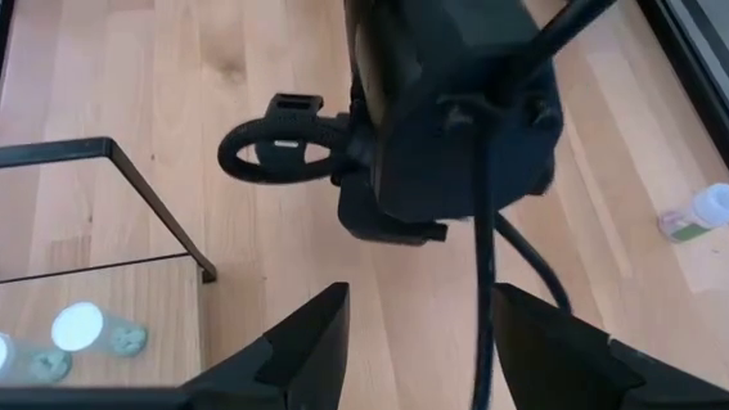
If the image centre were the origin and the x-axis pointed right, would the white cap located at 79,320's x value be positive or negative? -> negative
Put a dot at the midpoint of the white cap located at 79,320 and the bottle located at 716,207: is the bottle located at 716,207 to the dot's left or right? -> right
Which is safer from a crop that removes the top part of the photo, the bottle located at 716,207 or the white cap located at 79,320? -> the white cap
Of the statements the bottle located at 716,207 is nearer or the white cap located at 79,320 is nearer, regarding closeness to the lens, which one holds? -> the white cap is nearer
